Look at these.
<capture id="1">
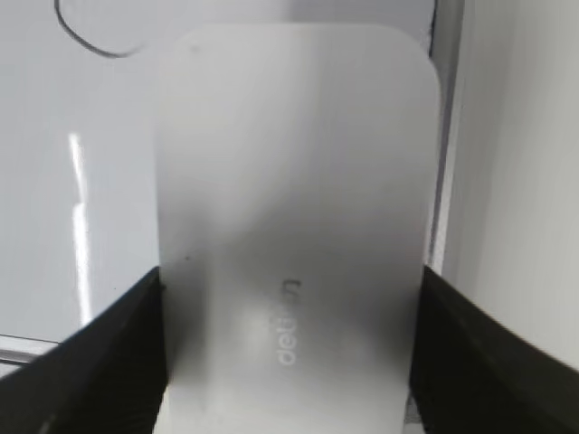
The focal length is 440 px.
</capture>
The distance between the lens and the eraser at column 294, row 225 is 0.105 metres.
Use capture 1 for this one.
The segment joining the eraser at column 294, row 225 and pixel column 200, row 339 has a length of 0.039 metres.
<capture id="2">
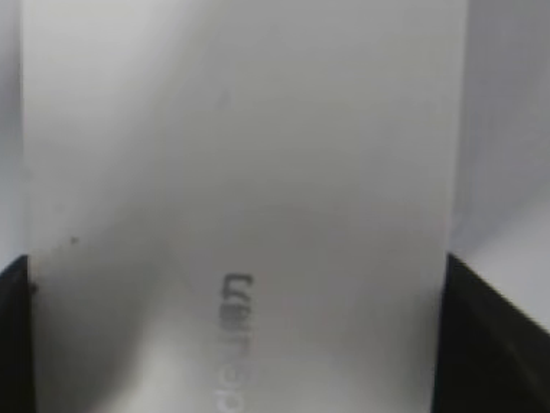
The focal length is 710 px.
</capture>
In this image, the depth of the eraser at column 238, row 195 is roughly 0.108 metres.
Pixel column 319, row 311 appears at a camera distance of 0.113 metres.
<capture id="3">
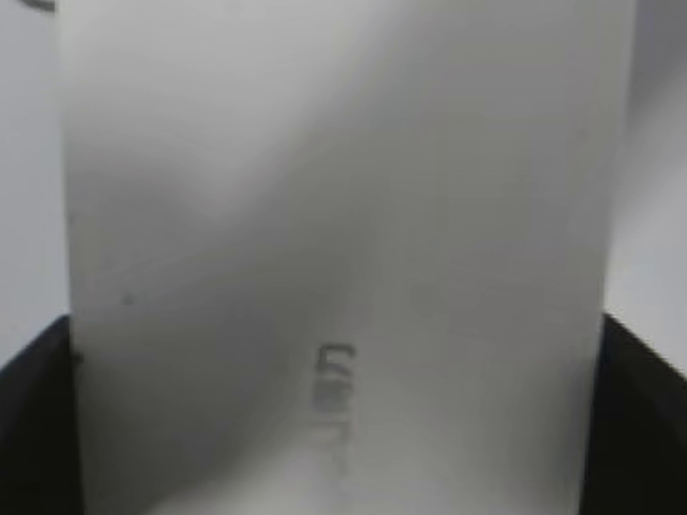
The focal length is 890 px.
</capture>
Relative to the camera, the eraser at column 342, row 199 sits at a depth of 0.105 metres.
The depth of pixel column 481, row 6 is 0.097 metres.
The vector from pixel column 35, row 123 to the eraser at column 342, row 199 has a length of 0.127 metres.
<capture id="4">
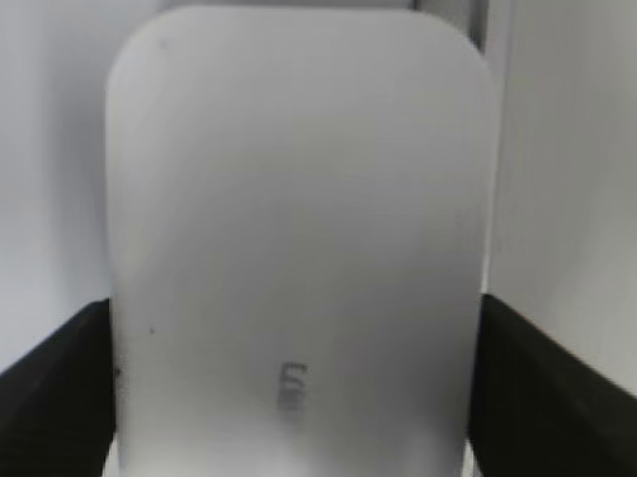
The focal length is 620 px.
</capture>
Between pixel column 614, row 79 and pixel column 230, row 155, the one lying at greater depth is pixel column 614, row 79.
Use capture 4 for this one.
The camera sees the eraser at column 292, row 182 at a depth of 0.100 metres.
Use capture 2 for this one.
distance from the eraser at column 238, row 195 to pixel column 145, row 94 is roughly 0.021 metres
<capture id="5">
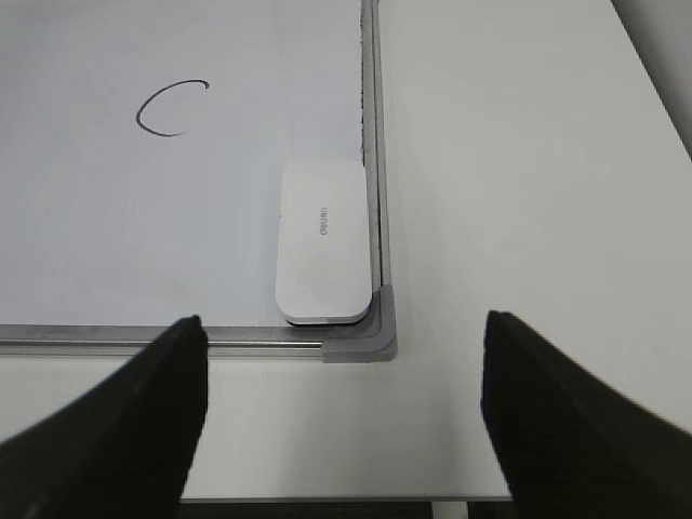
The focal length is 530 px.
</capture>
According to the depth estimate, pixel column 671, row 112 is 0.470 metres from the camera.
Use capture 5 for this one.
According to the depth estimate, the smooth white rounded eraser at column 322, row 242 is 0.345 metres from the camera.
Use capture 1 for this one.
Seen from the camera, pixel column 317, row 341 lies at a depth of 0.111 metres.
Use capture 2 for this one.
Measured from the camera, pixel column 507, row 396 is 0.084 metres away.
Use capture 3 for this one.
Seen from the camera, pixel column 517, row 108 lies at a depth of 0.101 metres.
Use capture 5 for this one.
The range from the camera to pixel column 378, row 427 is 0.303 metres.
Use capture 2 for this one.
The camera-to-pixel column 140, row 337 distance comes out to 0.113 metres.
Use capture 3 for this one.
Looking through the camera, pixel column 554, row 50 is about 0.098 metres away.
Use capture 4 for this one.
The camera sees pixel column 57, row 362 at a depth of 0.092 metres.
